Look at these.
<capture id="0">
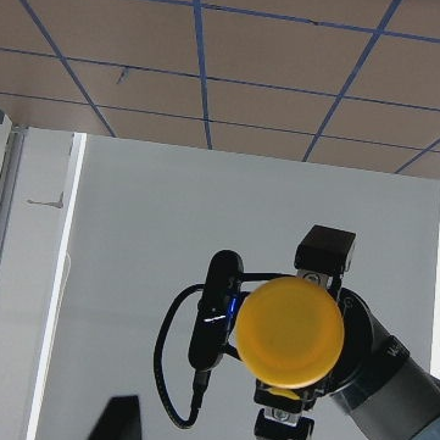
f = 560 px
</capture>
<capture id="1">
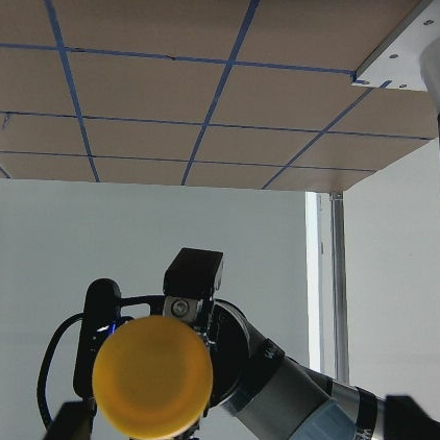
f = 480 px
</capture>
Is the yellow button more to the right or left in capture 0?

right

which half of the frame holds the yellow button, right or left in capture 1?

left

